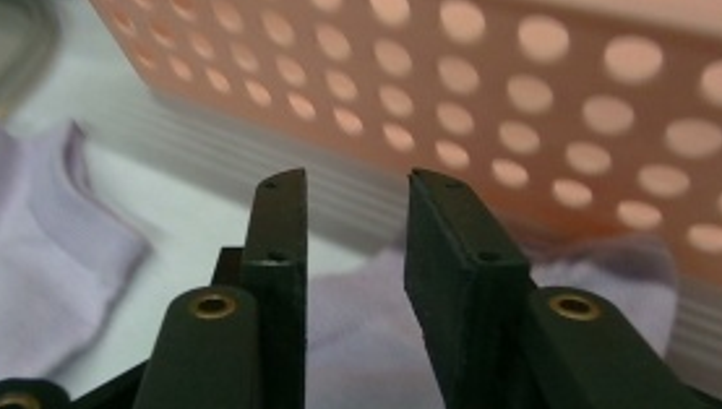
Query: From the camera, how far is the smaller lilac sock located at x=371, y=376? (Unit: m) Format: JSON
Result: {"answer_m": 0.126}
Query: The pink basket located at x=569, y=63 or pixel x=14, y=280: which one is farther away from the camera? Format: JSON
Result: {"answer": "pixel x=14, y=280"}
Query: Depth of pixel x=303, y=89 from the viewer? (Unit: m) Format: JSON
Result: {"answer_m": 0.151}
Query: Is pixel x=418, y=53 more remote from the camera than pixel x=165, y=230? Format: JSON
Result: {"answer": false}
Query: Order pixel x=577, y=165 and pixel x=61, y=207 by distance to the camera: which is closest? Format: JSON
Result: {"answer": "pixel x=577, y=165"}
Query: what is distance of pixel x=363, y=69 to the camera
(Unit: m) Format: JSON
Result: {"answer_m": 0.132}
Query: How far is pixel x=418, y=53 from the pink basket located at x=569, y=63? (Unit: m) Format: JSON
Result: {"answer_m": 0.030}
